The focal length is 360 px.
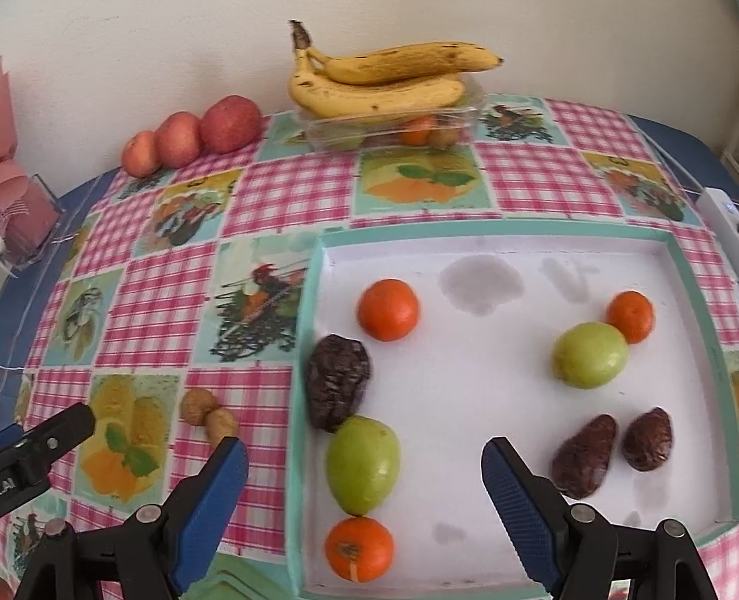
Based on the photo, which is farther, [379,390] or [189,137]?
[189,137]

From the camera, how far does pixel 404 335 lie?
0.210 metres

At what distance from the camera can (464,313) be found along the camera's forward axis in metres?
0.229

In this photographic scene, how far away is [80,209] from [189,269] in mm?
381

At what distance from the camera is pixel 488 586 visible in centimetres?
13.7

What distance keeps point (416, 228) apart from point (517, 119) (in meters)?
0.255

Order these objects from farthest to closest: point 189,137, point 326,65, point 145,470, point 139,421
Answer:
point 189,137, point 326,65, point 139,421, point 145,470

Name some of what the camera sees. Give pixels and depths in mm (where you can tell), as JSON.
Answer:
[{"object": "orange", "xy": [359, 548], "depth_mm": 137}, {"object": "green fruit", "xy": [362, 465], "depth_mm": 156}, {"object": "white power strip", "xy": [727, 227]}]

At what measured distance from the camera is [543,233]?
9.26 inches

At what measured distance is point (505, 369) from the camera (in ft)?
0.670

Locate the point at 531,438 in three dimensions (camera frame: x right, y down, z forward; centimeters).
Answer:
(9.5, 7.7, 17.9)

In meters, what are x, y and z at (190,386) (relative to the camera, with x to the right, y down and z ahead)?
(-0.133, 0.061, 0.233)

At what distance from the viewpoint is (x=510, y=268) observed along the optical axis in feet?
0.796

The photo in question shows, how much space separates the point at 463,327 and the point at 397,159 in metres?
0.192

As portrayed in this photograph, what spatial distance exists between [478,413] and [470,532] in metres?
0.070

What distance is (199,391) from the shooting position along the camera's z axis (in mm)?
211

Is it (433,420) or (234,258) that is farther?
(234,258)

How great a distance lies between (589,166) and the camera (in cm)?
30.3
